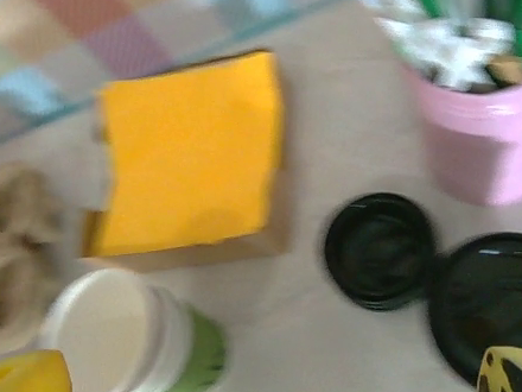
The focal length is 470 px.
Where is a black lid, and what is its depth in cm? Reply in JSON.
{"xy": [381, 242], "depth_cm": 37.5}
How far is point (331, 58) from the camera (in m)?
0.51
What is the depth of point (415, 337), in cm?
36.2
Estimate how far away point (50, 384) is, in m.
0.09
